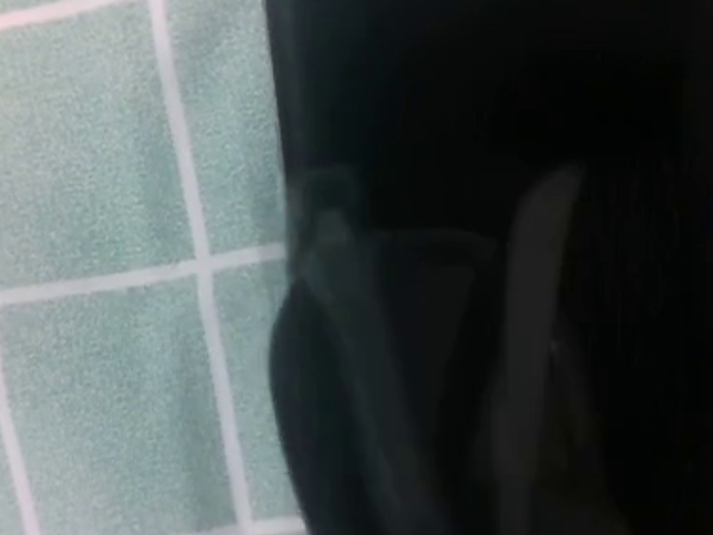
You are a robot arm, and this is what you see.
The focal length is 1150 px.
> Looking at this photo, what's the depth of the point at (x=27, y=463)?
Maybe 214 mm.
> Is it more than 100 mm from the camera to the point at (x=124, y=492)? Reply YES or NO.
YES
> Estimate the true distance between the point at (x=27, y=463) and the point at (x=124, y=492).
Looks like 19 mm.
> Which is the far one, the point at (x=499, y=192) or the point at (x=90, y=93)?
The point at (x=90, y=93) is the farther one.
> Estimate the camera's range to the point at (x=209, y=384).
Looks like 211 mm.
